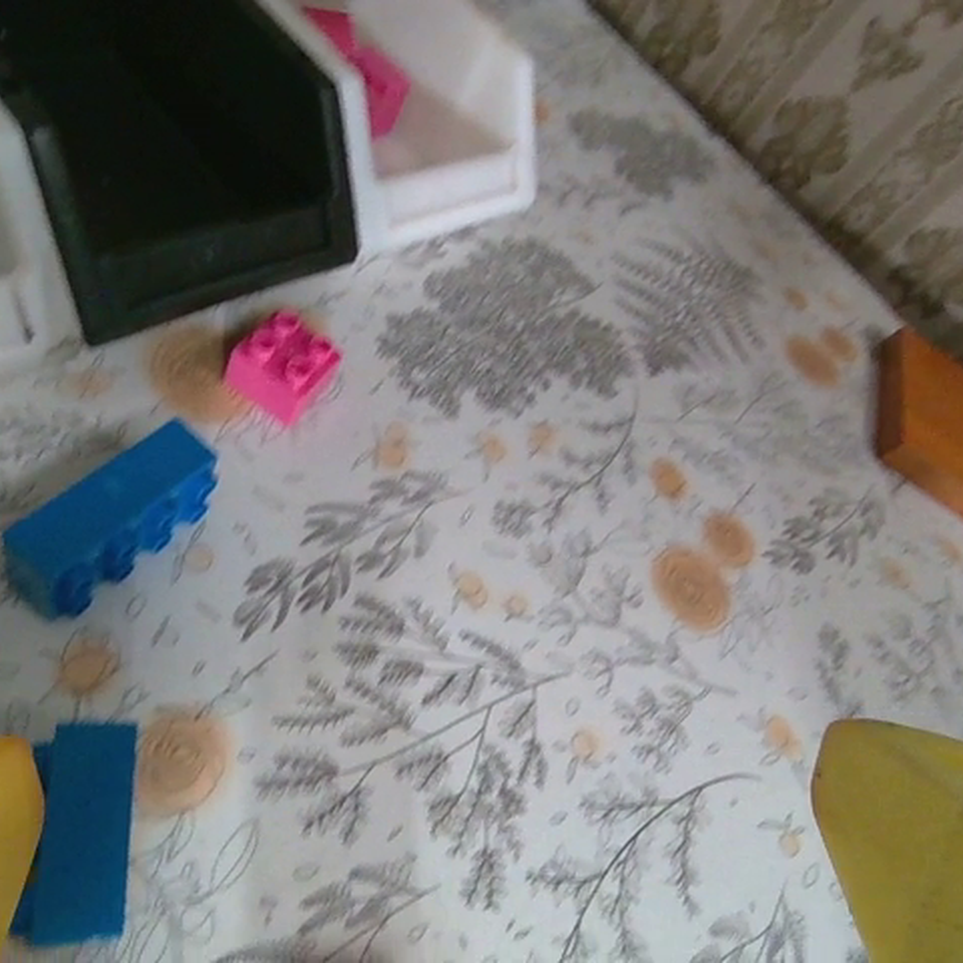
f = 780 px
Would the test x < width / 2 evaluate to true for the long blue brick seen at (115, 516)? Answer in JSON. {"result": "yes"}
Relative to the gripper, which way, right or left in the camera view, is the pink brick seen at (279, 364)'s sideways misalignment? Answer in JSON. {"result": "left"}
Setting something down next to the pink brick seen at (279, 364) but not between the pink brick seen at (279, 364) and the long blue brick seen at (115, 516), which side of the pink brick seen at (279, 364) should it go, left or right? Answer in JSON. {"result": "right"}
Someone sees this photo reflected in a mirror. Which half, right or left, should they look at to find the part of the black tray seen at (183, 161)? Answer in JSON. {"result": "right"}
